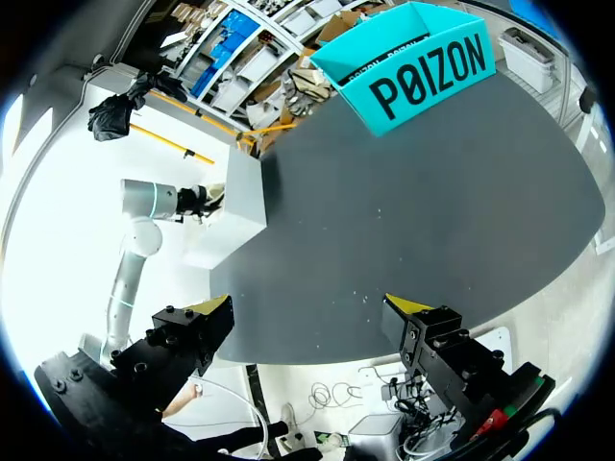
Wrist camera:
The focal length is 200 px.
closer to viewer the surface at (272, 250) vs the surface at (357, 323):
surface at (357, 323)
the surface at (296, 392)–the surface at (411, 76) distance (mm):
1833
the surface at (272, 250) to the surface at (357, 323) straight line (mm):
294
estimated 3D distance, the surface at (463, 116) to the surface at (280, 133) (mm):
2096
